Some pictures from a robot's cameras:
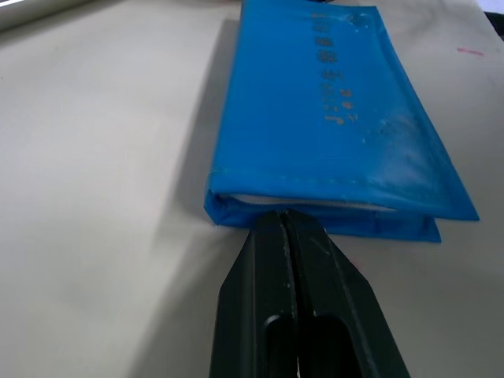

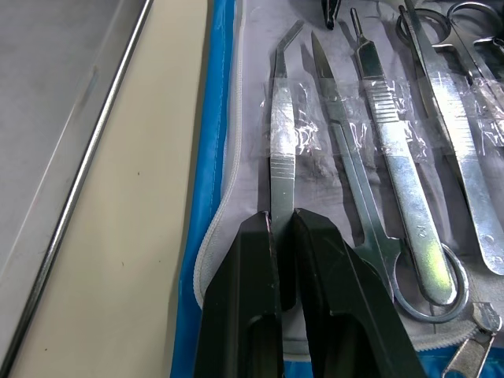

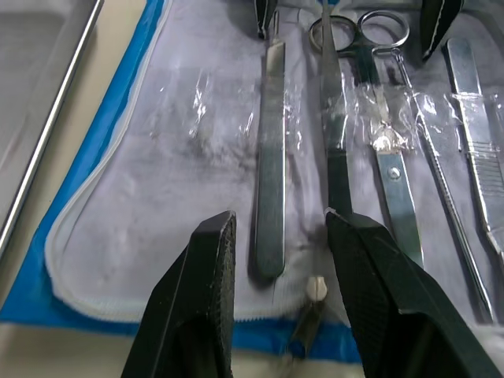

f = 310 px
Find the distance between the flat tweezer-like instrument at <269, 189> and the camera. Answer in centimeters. 11.1 cm.
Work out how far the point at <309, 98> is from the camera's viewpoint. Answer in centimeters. 13.0 cm.
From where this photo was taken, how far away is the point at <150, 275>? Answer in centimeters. 9.8 cm.
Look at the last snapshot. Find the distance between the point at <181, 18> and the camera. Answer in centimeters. 15.7 cm.
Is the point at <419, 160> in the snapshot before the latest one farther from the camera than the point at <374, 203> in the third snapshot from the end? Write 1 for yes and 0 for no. 1
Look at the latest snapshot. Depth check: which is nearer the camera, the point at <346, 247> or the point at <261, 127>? The point at <346, 247>.
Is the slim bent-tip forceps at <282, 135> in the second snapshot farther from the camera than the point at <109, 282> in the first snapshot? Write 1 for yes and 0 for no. 1
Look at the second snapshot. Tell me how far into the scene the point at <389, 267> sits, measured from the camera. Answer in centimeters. 9.5 cm.
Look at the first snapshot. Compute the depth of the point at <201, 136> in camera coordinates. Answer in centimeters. 13.2 cm.
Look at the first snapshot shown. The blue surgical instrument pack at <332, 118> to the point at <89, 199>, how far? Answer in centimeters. 9.1 cm.
